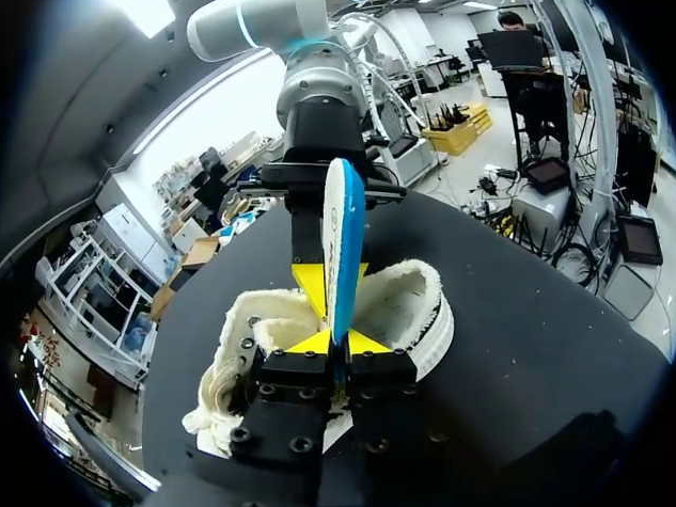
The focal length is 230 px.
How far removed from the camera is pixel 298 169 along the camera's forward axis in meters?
0.156

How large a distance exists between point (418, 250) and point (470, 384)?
14.7cm

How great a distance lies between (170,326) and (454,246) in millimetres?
620

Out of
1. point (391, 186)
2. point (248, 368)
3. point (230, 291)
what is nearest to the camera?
point (248, 368)

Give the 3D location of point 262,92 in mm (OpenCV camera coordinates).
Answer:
(-1514, -3173, 3441)

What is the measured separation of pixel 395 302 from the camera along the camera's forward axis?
0.526 feet

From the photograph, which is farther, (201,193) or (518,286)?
(201,193)

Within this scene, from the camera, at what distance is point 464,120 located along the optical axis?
1.652 metres

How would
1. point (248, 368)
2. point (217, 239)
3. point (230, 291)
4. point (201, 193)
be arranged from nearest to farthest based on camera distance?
point (248, 368)
point (230, 291)
point (217, 239)
point (201, 193)

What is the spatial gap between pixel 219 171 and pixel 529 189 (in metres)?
4.355

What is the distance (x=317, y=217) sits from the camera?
15.7 centimetres

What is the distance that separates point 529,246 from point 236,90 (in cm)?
492.7

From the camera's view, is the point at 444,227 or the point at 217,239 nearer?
the point at 444,227

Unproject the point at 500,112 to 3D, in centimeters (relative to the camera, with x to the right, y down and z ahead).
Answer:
(216.9, -187.4, 198.0)

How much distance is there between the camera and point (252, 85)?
330.1 cm

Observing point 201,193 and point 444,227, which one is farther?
point 201,193

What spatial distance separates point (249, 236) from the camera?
1.716 ft

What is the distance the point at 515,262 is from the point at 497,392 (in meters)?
0.114

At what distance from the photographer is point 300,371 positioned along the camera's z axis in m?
0.072

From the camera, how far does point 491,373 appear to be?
0.368ft

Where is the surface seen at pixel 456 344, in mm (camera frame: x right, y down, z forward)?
(88, 69, 142)

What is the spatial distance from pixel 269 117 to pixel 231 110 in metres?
0.822

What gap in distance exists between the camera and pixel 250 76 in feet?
10.409
